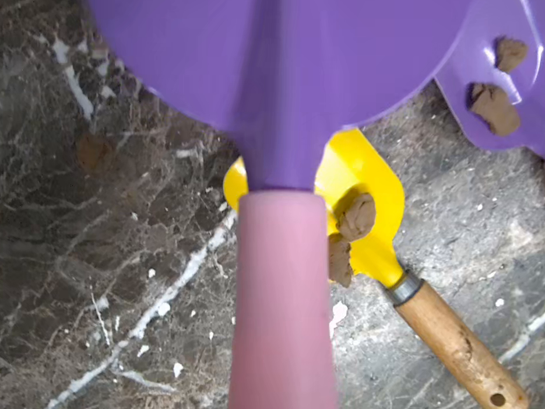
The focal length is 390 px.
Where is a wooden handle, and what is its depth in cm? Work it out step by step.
Position in the image: (436, 323)
Opposite edges: (449, 370), (481, 342)
Apparent size = sqrt((481 - 449)**2 + (370 - 342)**2) = 43 px
Real size ~ 2.1 cm
Distance = focal length * real size / apparent size = 390 * 2.1 / 43 = 19.0 cm
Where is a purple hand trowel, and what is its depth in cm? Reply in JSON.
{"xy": [284, 17], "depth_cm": 7.3}
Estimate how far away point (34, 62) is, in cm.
20.2
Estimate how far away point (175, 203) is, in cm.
21.4
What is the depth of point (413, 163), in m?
0.208
